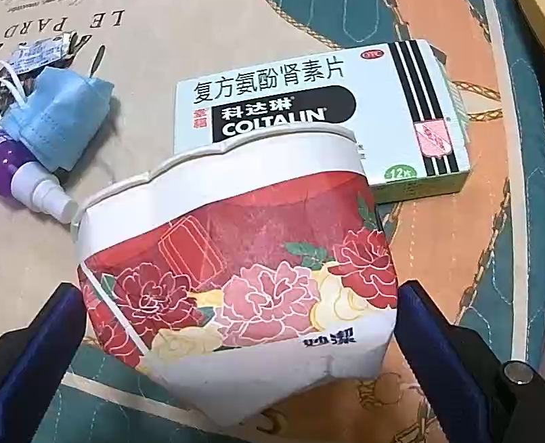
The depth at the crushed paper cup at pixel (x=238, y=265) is 10.8 centimetres.
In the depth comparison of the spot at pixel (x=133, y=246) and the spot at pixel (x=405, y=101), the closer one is the spot at pixel (x=133, y=246).
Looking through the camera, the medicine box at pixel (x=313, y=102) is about 17.7 centimetres away.
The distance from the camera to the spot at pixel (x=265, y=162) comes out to 11.5 centimetres.
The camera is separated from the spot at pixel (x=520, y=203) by 16.7 centimetres.
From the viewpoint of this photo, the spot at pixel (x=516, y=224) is 16.5 centimetres away.
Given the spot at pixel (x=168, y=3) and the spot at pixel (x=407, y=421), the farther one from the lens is the spot at pixel (x=168, y=3).
